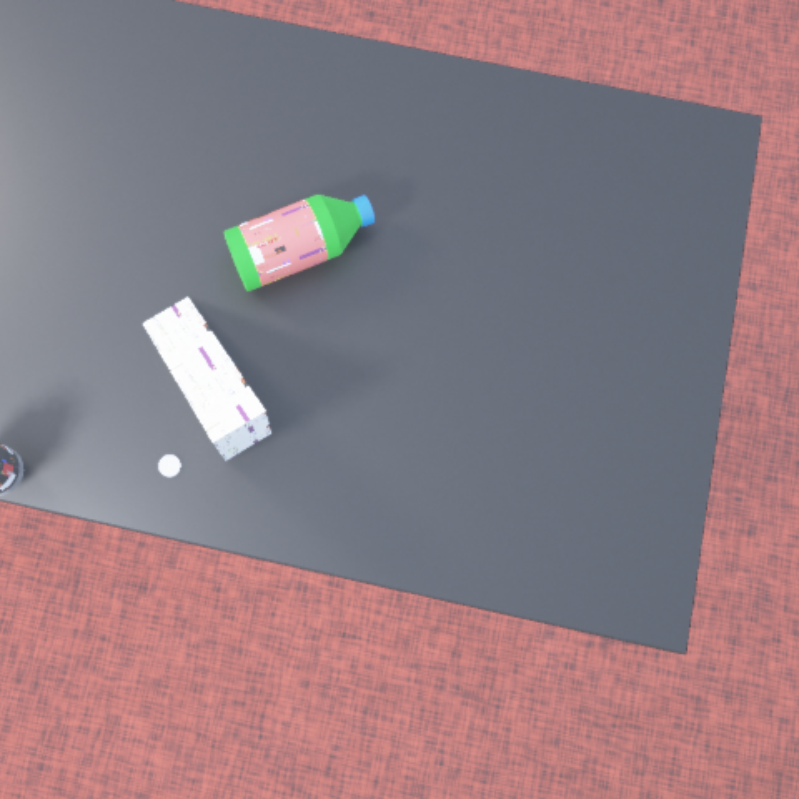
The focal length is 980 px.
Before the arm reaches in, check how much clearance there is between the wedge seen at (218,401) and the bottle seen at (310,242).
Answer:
approx. 0.054 meters
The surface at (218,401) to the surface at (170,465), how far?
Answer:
approx. 0.121 meters
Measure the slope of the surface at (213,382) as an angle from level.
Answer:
approx. 36 degrees
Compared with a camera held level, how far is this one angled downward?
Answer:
approx. 78 degrees
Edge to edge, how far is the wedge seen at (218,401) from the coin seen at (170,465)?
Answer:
approx. 0.039 meters
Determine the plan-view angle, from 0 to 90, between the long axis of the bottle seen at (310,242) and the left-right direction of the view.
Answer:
approx. 24 degrees
